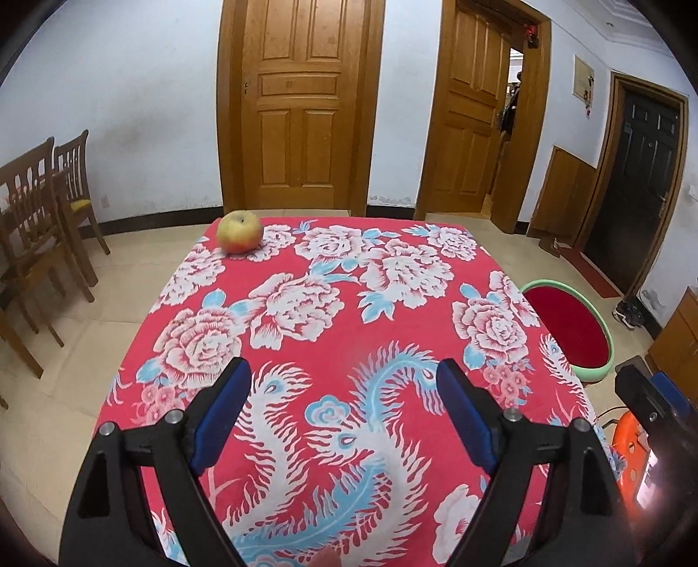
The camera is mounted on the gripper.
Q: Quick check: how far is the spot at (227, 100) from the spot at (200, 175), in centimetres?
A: Somewhere around 53.7 centimetres.
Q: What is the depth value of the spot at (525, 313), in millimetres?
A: I'd estimate 337 millimetres.
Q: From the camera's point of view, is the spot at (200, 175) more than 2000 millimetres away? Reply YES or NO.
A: NO
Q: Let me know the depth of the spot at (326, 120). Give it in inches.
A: Maybe 60.8 inches.
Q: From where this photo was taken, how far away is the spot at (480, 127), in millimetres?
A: Looks like 1717 millimetres.
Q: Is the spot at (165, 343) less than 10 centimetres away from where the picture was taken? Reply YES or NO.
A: NO
